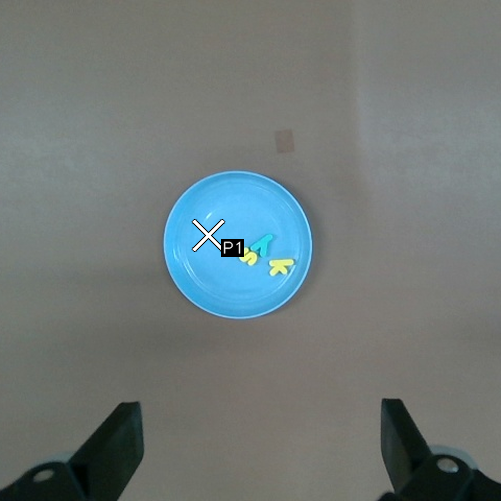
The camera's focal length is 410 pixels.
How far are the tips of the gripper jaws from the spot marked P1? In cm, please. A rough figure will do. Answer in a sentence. It's 41 cm.
